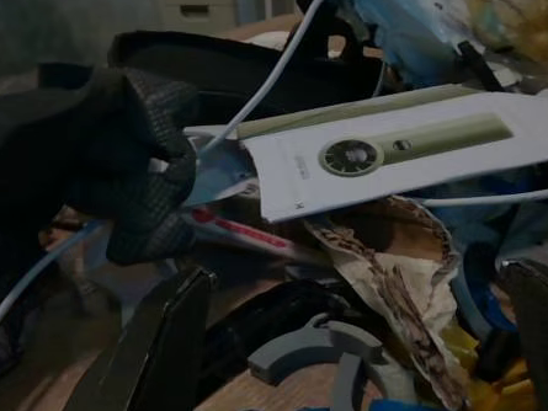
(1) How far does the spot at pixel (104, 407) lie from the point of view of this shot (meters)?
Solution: 0.066
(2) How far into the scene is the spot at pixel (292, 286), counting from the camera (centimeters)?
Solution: 20.5
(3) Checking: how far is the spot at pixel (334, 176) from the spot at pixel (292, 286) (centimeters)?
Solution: 4.9
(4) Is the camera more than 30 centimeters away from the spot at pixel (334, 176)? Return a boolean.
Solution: false
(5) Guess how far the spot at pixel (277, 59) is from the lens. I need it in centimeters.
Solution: 33.7
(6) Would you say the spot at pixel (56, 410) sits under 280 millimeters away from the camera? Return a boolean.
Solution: true
